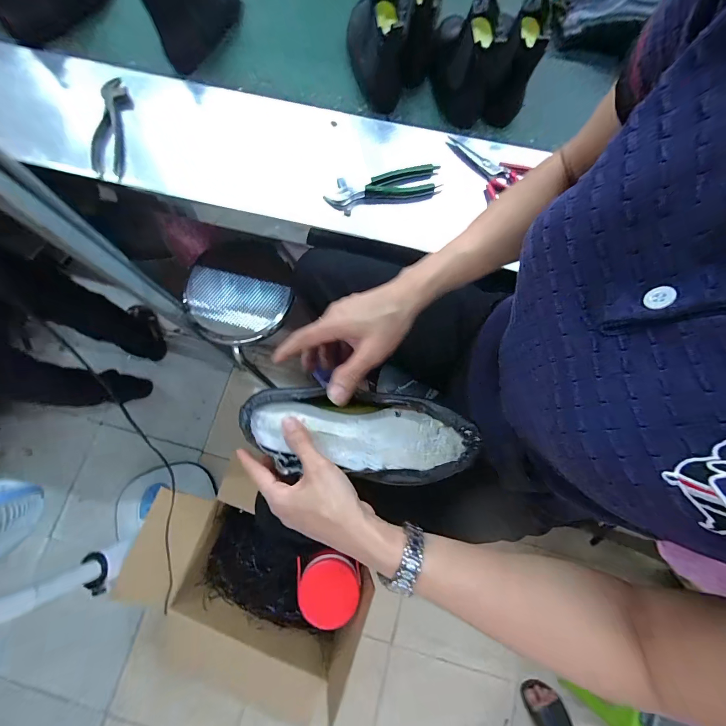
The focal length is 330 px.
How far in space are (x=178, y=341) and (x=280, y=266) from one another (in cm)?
51.3

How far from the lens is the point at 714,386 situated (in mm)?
145

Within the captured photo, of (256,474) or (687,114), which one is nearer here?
(687,114)

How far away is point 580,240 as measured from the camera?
0.189 m

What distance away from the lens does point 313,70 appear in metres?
0.644

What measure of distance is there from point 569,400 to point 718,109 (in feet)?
0.484

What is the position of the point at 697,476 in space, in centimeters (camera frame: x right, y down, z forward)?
(14.1, 4.8, 13.9)

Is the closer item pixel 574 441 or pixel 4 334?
pixel 574 441

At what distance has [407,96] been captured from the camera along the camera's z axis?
609mm

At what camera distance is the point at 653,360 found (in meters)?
0.164

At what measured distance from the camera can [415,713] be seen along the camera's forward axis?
3.398ft

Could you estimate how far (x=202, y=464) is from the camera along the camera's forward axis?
3.796 ft

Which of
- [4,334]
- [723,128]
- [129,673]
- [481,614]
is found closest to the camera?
[723,128]

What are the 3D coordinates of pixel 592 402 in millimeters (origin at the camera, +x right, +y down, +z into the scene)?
(123, 22, 178)

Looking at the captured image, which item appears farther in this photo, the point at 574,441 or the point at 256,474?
the point at 256,474

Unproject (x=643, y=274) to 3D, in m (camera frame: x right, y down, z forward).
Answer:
(0.146, -0.046, 0.172)

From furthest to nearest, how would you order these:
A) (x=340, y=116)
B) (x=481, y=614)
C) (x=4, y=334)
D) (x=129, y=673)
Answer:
(x=129, y=673)
(x=4, y=334)
(x=340, y=116)
(x=481, y=614)

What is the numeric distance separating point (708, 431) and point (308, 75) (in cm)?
81.5

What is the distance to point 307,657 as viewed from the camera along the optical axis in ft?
2.907

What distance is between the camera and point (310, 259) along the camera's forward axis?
1.868 feet

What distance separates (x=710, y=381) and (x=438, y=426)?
0.684ft

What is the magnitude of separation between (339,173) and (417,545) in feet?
2.021

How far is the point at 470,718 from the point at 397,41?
69.39 inches
